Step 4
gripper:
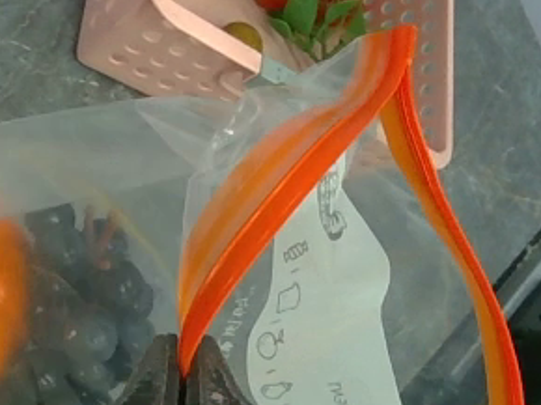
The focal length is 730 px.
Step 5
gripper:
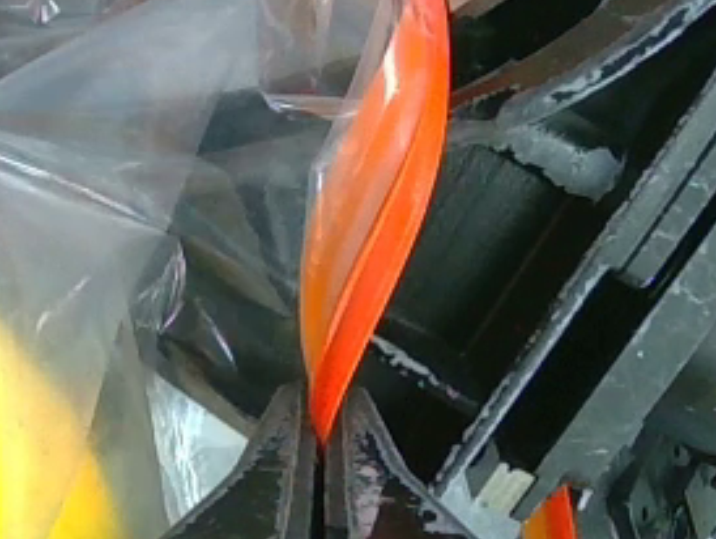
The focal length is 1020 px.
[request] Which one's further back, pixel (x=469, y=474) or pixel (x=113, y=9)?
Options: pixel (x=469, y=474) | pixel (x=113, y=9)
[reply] pixel (x=113, y=9)
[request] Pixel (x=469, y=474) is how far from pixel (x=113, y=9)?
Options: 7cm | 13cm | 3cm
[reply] 13cm
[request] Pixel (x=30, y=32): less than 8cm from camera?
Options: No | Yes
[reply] No
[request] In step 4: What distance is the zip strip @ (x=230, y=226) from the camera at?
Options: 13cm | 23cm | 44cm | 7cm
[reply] 13cm
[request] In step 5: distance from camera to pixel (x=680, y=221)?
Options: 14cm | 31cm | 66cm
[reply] 14cm
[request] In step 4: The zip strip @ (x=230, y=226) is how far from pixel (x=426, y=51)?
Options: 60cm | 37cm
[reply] 37cm
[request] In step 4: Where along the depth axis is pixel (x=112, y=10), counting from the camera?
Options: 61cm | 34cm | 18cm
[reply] 34cm
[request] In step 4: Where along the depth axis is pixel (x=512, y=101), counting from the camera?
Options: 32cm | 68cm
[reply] 68cm
